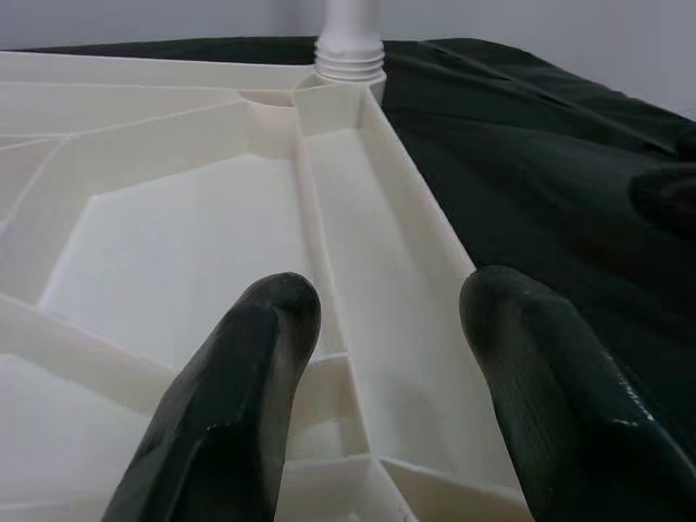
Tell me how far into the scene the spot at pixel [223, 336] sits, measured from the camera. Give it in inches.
3 in.
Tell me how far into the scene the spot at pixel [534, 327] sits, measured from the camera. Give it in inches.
3 in.
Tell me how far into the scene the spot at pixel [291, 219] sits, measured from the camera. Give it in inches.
8 in.
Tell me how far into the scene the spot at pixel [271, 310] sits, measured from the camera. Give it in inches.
3 in.
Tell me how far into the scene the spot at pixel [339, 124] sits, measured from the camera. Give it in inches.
11 in.
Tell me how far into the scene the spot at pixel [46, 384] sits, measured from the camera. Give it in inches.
5 in.
